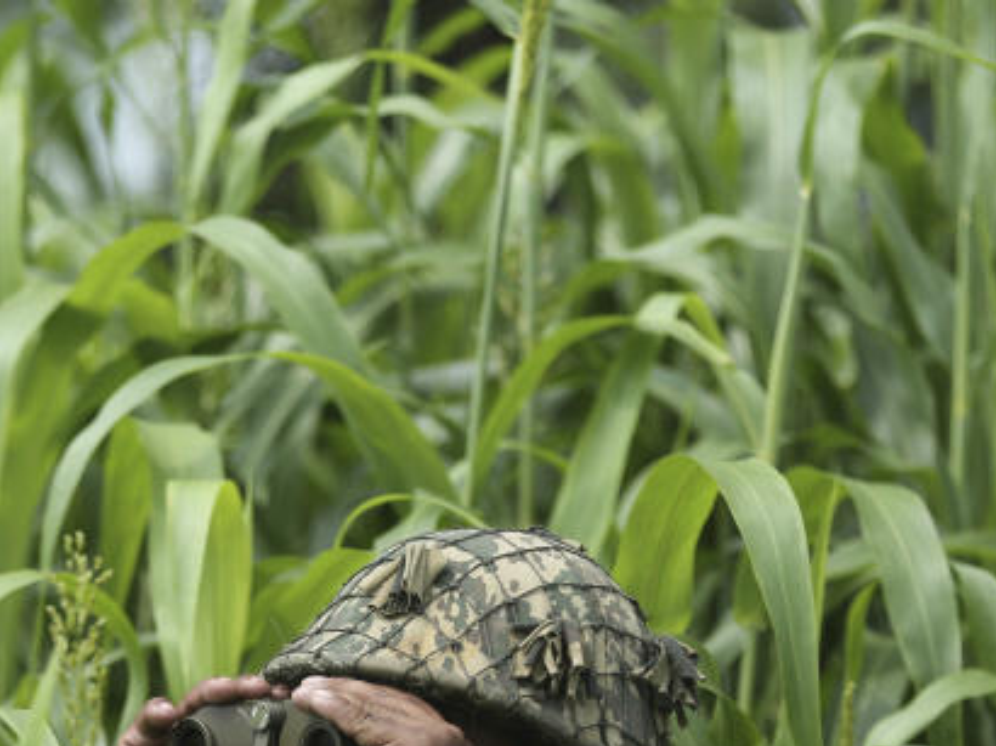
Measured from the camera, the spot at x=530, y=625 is 2.44 metres away.
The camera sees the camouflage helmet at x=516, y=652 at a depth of 2.43 metres.
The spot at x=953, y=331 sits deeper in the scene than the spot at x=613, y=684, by 0.74 metres.
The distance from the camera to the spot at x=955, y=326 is 3.18 metres.
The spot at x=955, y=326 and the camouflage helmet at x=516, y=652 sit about 0.93 metres from each other.
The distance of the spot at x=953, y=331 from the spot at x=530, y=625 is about 0.93 metres.
